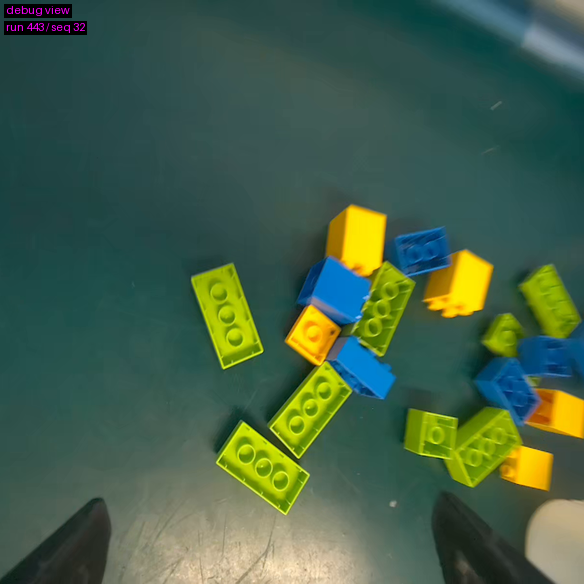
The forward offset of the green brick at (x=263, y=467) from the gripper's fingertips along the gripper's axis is 10 centimeters.
